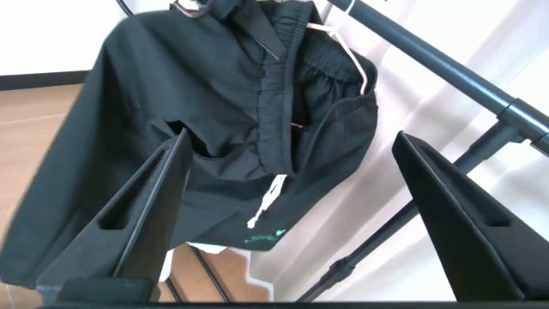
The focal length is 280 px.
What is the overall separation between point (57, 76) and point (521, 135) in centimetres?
200.2

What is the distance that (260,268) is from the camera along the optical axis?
1231 mm

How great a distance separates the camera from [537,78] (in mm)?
429

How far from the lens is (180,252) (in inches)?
48.75

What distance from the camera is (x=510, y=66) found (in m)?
0.450

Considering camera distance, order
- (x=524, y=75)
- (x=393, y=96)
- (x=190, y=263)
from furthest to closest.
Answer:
(x=190, y=263) > (x=393, y=96) > (x=524, y=75)

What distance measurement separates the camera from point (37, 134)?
1364 mm

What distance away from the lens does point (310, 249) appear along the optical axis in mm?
1013

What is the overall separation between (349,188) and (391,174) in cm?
18.1

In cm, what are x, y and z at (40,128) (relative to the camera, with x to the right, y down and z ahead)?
(-119.0, -12.6, 139.7)

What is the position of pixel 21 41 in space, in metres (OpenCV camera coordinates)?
(-1.237, -0.546, 1.339)

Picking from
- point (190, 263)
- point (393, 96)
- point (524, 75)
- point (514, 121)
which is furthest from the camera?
point (190, 263)

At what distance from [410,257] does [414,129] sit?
0.355 m

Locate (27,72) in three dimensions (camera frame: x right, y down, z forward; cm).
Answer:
(-130.8, -42.7, 144.9)

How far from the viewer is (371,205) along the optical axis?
0.718 metres

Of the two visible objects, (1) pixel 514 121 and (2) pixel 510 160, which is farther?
(2) pixel 510 160

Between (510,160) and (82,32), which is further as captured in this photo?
(82,32)

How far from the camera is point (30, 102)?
146.4 cm

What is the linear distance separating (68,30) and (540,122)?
73.63 inches

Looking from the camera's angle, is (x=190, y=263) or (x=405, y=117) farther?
(x=190, y=263)

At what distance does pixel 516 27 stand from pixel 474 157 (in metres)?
0.305

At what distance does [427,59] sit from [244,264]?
1.226 metres

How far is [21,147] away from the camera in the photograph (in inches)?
50.63
